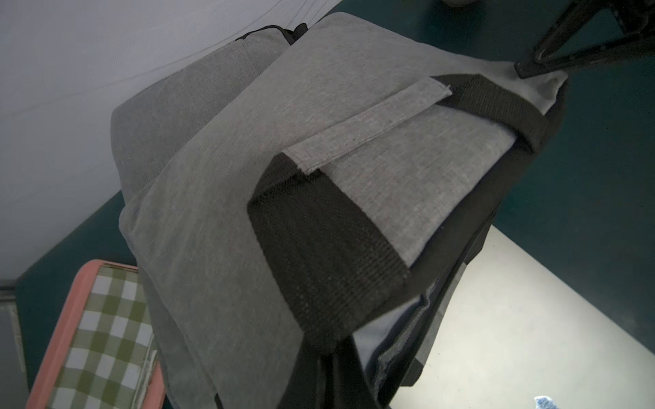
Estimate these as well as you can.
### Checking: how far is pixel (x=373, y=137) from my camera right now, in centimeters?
about 10.6cm

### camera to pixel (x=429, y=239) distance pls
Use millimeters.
about 85mm

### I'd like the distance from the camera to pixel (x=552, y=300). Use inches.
about 9.3in

